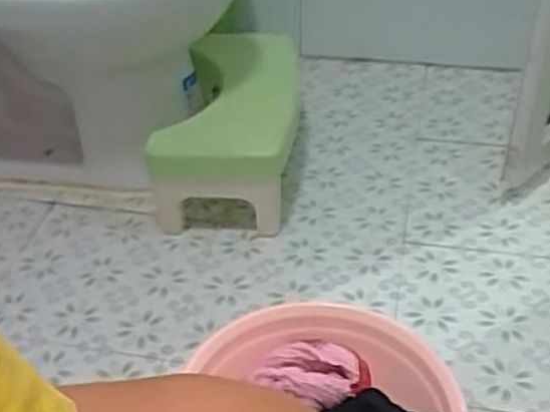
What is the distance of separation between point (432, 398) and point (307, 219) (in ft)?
1.65

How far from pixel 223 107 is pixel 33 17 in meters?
0.36

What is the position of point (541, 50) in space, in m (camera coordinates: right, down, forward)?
(0.378, -0.221, 1.089)

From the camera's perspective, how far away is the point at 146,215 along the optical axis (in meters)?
1.36

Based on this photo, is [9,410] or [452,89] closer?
[9,410]

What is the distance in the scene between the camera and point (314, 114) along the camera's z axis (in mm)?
1591

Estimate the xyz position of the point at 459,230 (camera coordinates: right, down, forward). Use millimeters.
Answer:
(304, 40, 1253)

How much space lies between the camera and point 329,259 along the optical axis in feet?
3.99

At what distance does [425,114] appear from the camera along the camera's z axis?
1.54 m

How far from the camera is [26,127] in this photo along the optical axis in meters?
1.48

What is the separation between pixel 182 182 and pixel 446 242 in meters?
0.45

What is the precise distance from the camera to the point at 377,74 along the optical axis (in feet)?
5.59

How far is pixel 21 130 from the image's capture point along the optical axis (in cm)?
148.9

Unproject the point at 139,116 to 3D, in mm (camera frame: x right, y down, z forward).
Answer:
(-239, -157, 1328)

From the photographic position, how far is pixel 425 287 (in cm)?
114.5

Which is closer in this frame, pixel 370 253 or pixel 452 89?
pixel 370 253

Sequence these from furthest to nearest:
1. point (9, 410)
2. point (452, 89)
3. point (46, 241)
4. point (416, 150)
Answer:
point (452, 89) > point (416, 150) > point (46, 241) > point (9, 410)

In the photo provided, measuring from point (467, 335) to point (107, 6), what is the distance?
29.98 inches

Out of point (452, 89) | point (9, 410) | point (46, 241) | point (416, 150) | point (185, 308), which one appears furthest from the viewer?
point (452, 89)

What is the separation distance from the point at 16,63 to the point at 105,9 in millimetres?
261

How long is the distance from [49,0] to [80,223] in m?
0.40

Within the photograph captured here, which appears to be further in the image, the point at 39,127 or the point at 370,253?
the point at 39,127

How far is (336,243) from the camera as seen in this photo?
124.6cm
